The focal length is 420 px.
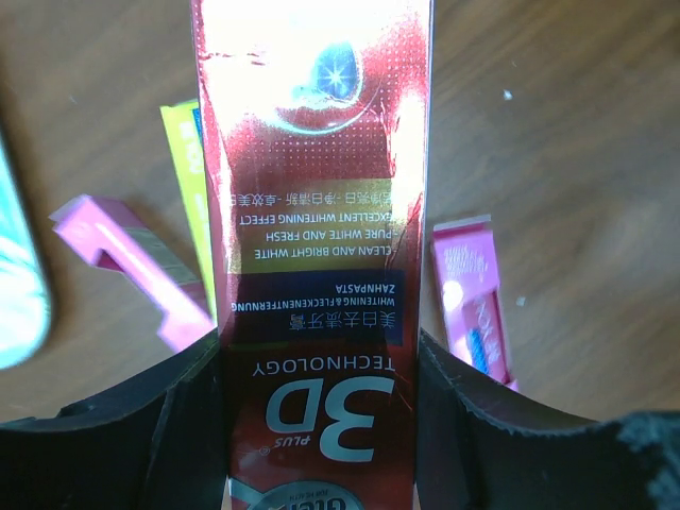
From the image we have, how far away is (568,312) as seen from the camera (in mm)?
284

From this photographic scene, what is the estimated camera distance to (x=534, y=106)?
276 mm

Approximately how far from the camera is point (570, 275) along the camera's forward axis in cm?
28.2

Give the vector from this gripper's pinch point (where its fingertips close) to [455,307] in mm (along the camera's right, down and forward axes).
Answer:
(76, 6, 110)

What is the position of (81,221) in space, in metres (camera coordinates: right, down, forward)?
(-0.172, -0.024, 0.265)

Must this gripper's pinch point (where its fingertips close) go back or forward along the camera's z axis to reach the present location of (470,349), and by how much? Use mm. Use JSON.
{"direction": "forward", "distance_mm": 113}

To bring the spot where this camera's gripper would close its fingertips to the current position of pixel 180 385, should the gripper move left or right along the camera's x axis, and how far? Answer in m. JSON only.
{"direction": "left", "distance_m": 0.026}

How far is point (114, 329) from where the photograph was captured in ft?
1.012

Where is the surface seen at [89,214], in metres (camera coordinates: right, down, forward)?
(-0.165, -0.029, 0.264)

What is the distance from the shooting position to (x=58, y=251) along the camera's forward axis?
0.307m

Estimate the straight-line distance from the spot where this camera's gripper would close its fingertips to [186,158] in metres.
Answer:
0.132

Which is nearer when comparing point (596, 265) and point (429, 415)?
point (429, 415)

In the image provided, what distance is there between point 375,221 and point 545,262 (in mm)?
221

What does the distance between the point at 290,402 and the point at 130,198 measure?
252mm

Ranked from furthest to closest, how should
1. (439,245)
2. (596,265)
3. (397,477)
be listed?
(596,265), (439,245), (397,477)

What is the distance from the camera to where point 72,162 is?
0.302m

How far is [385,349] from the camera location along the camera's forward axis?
11.0 cm

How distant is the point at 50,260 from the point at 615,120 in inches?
16.32

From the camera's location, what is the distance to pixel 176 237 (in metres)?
0.300

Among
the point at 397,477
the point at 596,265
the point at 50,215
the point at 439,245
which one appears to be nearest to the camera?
the point at 397,477

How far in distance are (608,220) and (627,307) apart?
0.202 feet

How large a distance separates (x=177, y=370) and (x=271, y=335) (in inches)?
0.95

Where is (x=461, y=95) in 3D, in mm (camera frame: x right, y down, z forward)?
(78, -111, 279)

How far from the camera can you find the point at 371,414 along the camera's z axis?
0.369ft

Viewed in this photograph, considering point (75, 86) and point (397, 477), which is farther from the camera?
point (75, 86)

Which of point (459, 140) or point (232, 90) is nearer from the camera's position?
point (232, 90)

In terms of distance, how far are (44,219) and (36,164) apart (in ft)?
0.135
